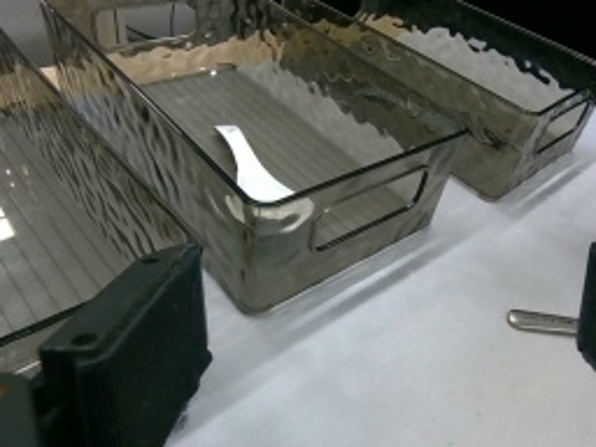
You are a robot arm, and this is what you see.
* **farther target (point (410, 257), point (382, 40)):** point (382, 40)
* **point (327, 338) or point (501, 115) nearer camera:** point (327, 338)
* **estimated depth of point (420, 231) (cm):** 33.2
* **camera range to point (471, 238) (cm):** 33.2
